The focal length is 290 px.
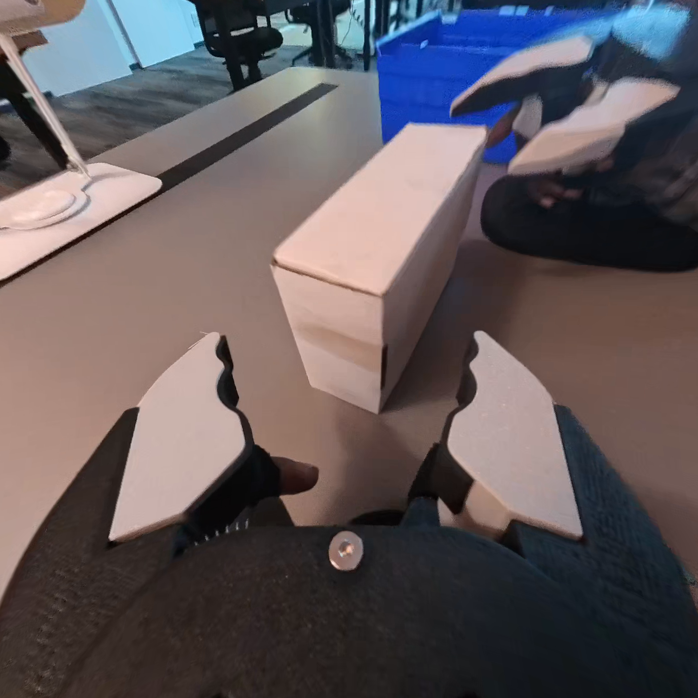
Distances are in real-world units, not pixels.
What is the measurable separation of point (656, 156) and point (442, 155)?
0.17m

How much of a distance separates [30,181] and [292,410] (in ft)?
10.12

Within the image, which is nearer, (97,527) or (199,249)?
(97,527)

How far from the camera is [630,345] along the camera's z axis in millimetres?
211

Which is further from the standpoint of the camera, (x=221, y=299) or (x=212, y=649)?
(x=221, y=299)

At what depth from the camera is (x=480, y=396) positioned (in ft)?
0.28

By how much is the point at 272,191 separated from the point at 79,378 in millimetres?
281

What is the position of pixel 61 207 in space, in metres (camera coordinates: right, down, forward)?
(-0.335, -0.165, 0.341)

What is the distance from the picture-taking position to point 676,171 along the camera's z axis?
208 mm

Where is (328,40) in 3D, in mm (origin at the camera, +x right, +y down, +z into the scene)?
(-185, -2737, 2595)

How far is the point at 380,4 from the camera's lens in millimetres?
3044

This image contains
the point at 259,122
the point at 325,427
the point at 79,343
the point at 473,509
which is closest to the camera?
the point at 473,509

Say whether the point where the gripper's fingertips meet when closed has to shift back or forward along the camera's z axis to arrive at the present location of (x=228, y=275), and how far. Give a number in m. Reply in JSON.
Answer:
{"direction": "forward", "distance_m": 0.133}

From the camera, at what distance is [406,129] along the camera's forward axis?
184 millimetres

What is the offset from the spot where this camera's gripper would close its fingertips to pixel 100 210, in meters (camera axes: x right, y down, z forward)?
(-0.294, -0.155, 0.204)

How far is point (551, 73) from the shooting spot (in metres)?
0.18

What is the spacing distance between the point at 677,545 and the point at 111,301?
0.41 meters

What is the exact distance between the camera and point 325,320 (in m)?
0.13

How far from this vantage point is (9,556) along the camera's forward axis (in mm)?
153

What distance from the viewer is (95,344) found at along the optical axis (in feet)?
0.77

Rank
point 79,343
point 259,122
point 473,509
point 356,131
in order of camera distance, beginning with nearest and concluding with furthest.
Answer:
point 473,509, point 79,343, point 356,131, point 259,122

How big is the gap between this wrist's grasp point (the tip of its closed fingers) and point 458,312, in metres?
0.13

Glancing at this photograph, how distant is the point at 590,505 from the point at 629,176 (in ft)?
0.92

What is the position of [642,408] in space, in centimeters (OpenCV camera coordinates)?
(18.5, 3.8, 18.4)

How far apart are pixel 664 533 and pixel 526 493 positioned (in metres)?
0.16

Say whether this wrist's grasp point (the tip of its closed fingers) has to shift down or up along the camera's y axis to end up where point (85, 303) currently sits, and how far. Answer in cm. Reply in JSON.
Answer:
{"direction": "up", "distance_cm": 3.1}

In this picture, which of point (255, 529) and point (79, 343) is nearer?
point (255, 529)
